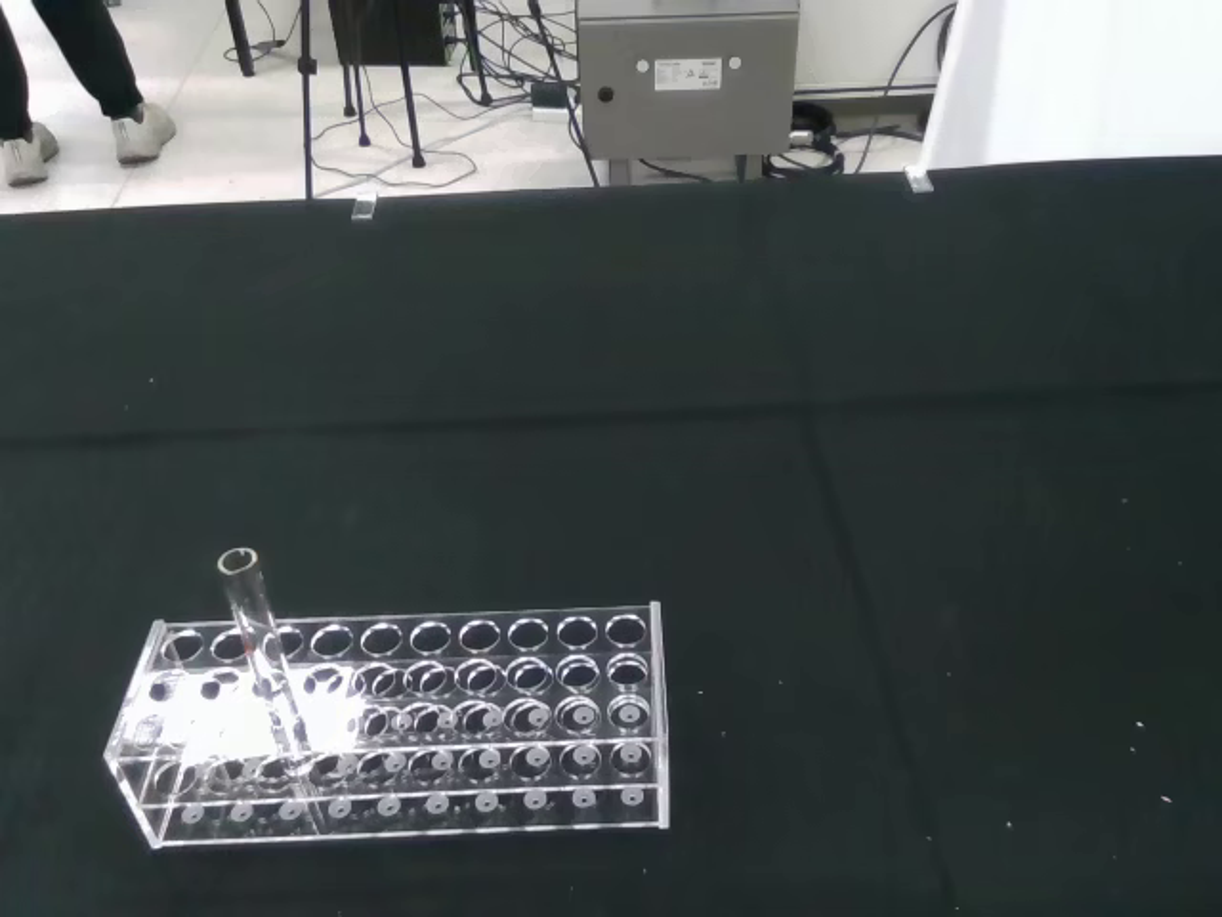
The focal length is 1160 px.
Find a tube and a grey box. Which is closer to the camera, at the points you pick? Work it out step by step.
Tube: at (252, 633), depth: about 52.1 cm
Grey box: at (686, 77), depth: about 224.6 cm
Comparison: 52.1 < 224.6
Answer: tube
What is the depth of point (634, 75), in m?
2.233
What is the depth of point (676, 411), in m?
0.812
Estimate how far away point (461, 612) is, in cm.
67.1
